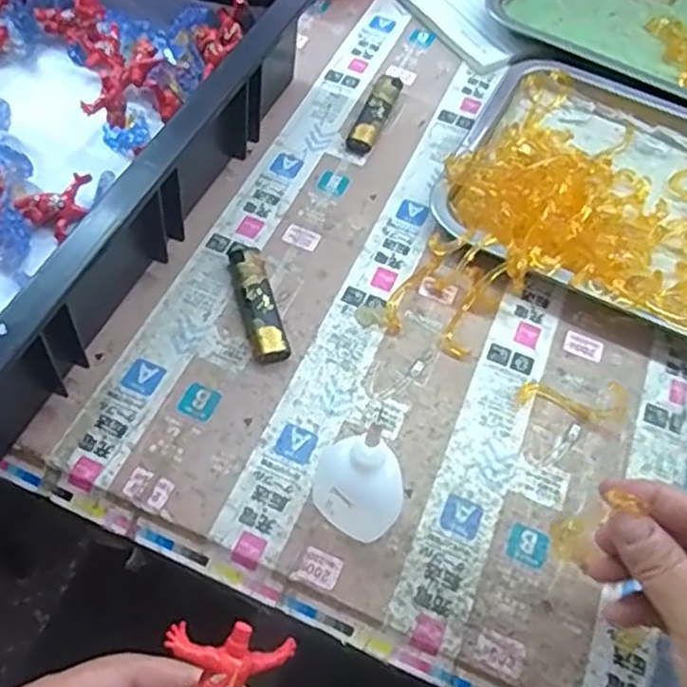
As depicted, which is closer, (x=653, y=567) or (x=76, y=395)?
(x=653, y=567)

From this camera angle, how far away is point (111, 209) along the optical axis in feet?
1.158

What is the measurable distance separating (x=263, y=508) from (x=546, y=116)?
1.222 feet

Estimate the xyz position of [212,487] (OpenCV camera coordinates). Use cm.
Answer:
(-6.9, 7.6, 37.7)

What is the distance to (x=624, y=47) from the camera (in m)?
0.602

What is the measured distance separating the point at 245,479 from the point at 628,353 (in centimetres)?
24.6

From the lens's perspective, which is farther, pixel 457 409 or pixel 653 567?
pixel 457 409

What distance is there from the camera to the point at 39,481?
378 mm

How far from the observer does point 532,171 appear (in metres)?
0.460

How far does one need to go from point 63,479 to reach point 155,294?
0.402 ft

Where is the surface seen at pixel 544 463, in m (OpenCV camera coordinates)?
(0.112, 0.067, 0.402)

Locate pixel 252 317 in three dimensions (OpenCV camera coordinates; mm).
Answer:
(-54, -15, 421)

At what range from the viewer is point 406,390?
41.9 cm

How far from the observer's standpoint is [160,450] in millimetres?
385

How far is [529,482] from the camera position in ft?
1.297

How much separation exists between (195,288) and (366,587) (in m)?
0.204

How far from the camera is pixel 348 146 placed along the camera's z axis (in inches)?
20.20

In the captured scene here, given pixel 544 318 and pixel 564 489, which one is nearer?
pixel 564 489

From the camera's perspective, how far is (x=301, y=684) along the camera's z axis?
21.07 inches

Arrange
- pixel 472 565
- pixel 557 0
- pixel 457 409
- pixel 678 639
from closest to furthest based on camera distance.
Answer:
pixel 678 639
pixel 472 565
pixel 457 409
pixel 557 0

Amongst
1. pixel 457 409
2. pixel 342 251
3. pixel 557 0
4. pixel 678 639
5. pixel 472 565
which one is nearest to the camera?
pixel 678 639

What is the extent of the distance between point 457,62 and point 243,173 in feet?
0.712

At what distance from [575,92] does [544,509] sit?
0.339 m
